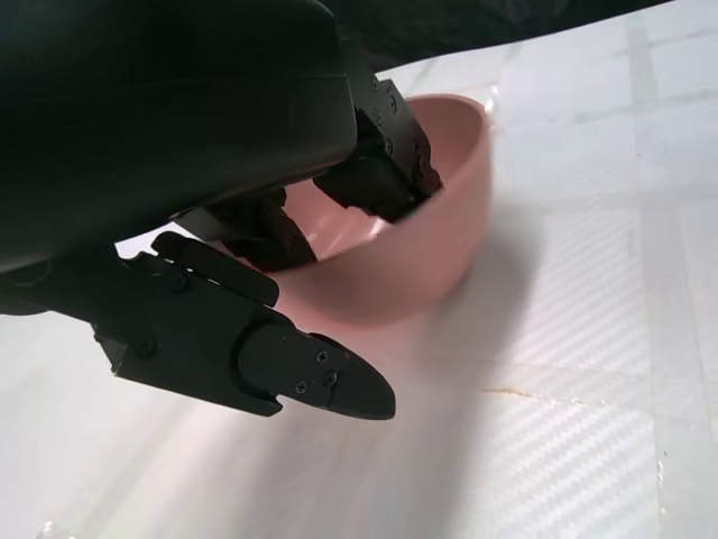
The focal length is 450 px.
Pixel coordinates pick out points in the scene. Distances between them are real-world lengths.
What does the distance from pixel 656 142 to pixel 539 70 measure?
0.512 ft

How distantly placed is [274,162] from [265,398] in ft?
0.177

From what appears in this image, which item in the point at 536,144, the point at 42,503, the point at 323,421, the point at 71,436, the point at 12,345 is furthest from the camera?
the point at 12,345

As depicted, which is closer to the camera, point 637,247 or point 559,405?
point 559,405

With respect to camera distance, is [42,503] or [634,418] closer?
[634,418]

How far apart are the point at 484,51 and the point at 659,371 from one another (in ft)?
1.268

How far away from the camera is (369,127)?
4.37 inches

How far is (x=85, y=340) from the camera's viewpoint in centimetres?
27.6

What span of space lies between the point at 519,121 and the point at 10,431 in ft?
1.120

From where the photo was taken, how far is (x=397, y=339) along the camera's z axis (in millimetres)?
178

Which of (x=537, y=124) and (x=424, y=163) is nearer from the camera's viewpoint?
(x=424, y=163)

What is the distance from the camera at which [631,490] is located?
4.26 inches

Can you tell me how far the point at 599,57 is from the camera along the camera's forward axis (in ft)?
1.049

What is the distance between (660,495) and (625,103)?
229 millimetres

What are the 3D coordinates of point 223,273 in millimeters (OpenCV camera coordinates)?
(-31, 1, 98)

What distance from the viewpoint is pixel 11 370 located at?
282 millimetres

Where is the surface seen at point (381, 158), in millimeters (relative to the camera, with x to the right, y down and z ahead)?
(4, -29, 118)

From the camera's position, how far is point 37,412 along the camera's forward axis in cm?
23.3

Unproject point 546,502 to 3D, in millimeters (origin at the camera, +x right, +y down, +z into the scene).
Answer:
(47, 60, 113)

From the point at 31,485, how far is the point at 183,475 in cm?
8.4

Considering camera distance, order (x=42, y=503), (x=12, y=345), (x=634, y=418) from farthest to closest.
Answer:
(x=12, y=345) > (x=42, y=503) > (x=634, y=418)

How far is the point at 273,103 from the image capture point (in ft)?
0.229

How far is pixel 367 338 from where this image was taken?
18.5 centimetres
